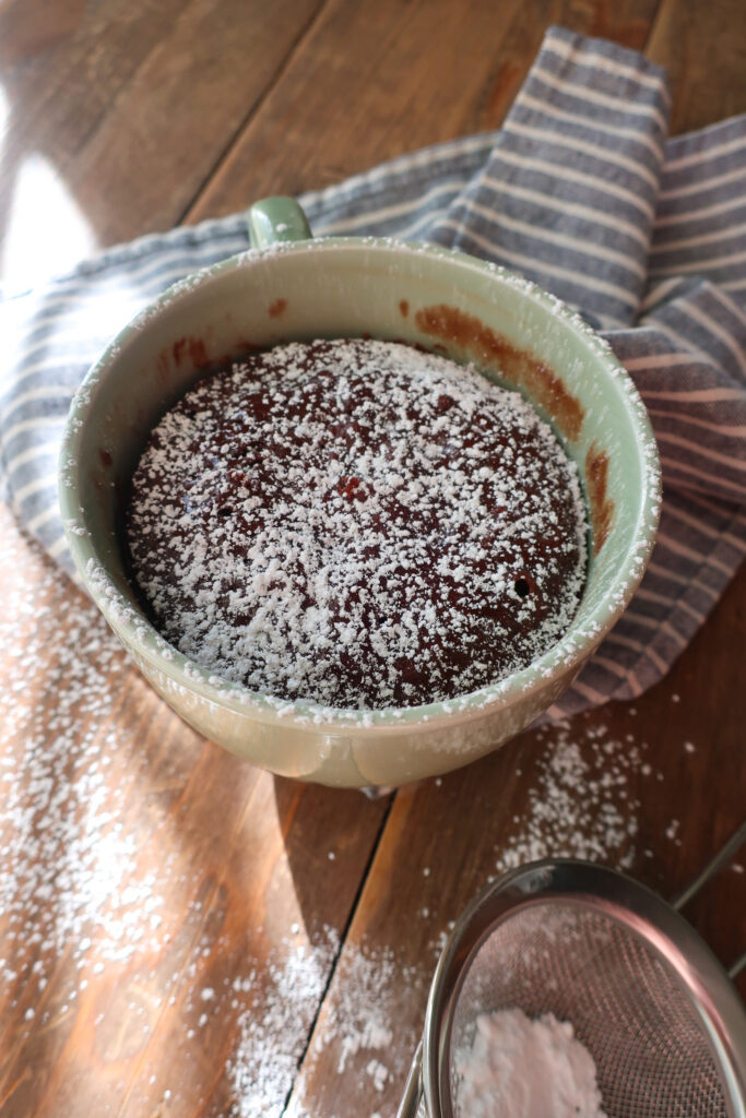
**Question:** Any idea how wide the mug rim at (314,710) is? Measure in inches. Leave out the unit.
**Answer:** 4.0

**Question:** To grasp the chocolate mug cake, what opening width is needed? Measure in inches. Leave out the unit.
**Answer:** 3.5

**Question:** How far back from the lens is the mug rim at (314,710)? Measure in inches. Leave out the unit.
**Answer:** 8.7

